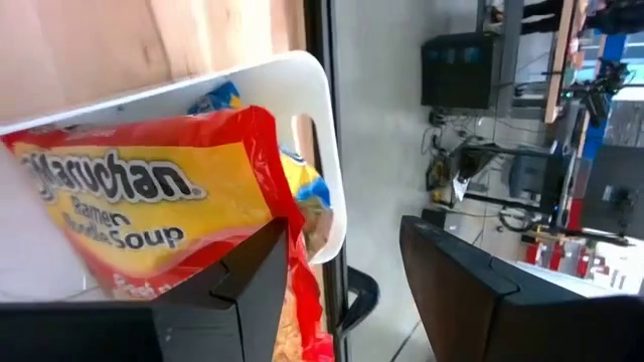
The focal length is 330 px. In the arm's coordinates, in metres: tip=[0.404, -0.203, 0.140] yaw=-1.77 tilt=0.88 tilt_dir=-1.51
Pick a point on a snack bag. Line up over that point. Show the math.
Snack bag: pixel (162, 189)
Going straight down, the gripper lands at: (160, 183)
Error right in the image ≈ -0.038 m
Error up in the image ≈ 0.014 m
Image right, in the arm's axes = (cos(yaw), sin(yaw)) = (cos(-1.77), sin(-1.77)) = (-0.198, -0.980)
Image up, in the arm's axes = (-sin(yaw), cos(yaw)) = (0.980, -0.198)
Move = error right × image right + error up × image up = -0.038 × (-0.198, -0.980) + 0.014 × (0.980, -0.198) = (0.021, 0.034) m
New position = tip + move = (0.404, -0.203) + (0.021, 0.034) = (0.425, -0.169) m
Length of the move = √(0.021² + 0.034²) = 0.040 m
Lined up before the move (within 0.02 m)? 0.040 ≥ 0.02, so no
